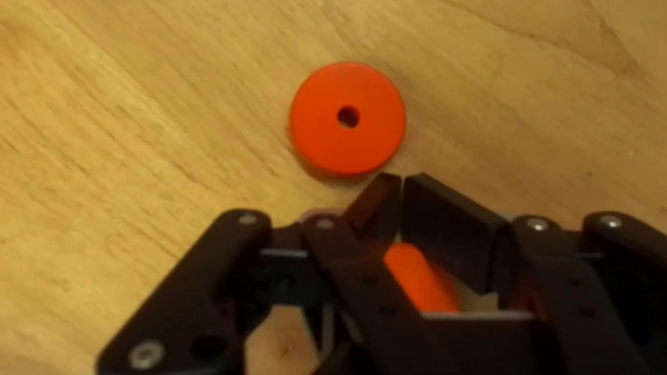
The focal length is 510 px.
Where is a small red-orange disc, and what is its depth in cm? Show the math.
Location: (349, 110)
Opposite edges: (290, 118), (405, 118)
Apparent size = 405 - 290 = 115 px
Real size ≈ 3.6 cm
Distance = focal length · real size / apparent size = 510 · 3.6 / 115 = 16.0 cm
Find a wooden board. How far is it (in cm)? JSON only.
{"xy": [102, 25], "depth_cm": 16.8}
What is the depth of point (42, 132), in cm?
16.5
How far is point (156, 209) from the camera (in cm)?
16.5
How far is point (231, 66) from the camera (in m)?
0.169
